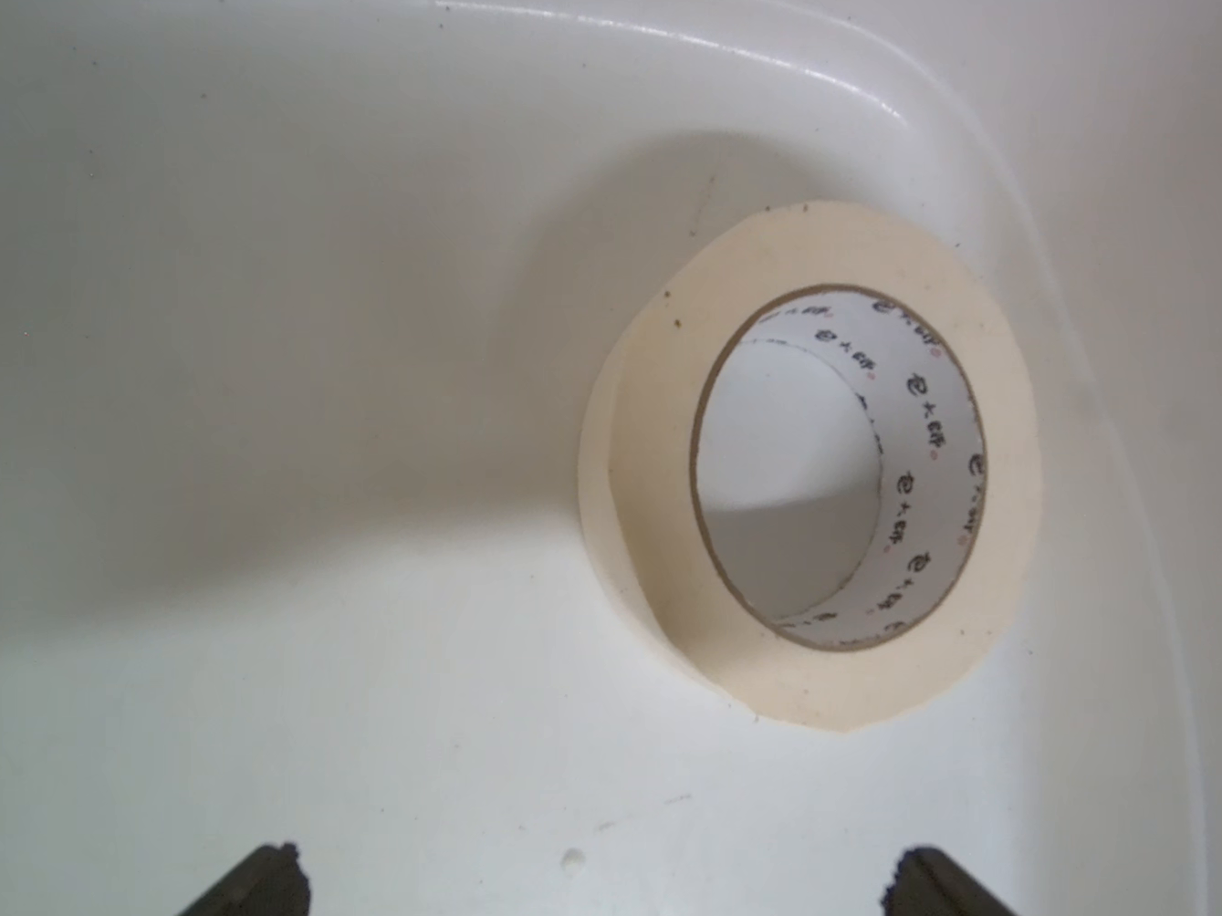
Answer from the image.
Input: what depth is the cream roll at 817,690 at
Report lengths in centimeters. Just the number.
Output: 14.3
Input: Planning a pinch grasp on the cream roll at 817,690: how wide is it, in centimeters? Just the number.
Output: 11.6
